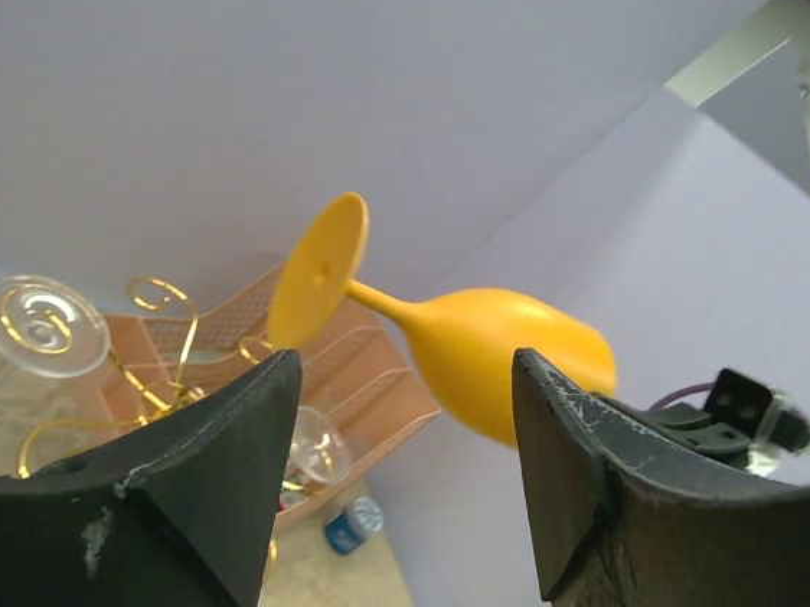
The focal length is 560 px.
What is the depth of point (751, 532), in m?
0.044
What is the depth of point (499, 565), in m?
0.911
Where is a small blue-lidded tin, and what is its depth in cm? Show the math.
Location: (361, 519)
Endpoints: (331, 543), (378, 506)
Size in the image = √((378 − 331)² + (543 − 506)²) = 60 px
True size ≈ 9.1 cm
Depth = focal length × true size / size in the image = 560 × 9.1 / 60 = 84.9 cm
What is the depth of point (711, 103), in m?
1.188
